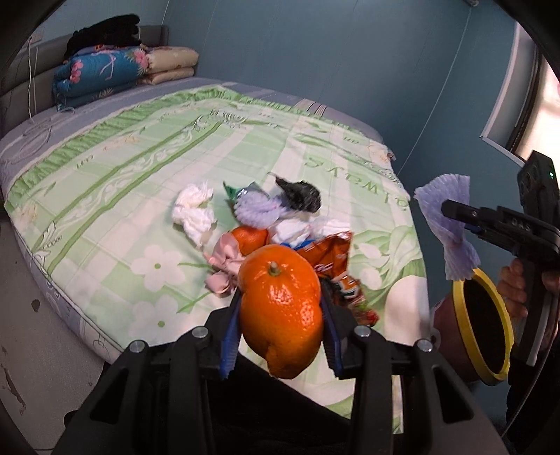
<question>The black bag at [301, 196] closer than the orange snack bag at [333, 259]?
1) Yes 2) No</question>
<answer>2)</answer>
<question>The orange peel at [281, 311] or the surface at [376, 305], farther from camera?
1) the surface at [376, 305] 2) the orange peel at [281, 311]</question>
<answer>1)</answer>
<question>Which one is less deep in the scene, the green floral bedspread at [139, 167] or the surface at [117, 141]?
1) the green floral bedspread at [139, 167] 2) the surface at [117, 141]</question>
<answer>1)</answer>
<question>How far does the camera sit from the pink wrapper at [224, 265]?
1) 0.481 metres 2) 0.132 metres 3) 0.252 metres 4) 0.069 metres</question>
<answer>3)</answer>
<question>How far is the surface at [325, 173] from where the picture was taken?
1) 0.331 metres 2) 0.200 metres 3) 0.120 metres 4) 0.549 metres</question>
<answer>4)</answer>
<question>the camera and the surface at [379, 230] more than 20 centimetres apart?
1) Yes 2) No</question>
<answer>1)</answer>
